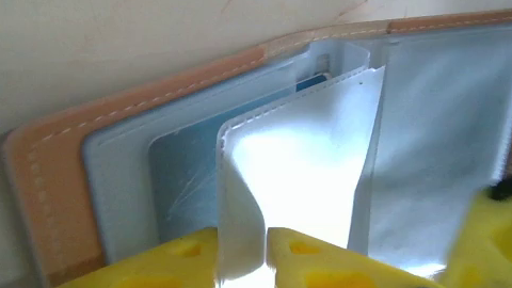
1. Does the hand's line of travel pass the blue-grey card at column 182, row 174 at a distance of 1.2 inches or less? True or false?
true
2. What's the depth to the blue-grey card at column 182, row 174? Answer in a sentence.
I'd say 3.7 inches.
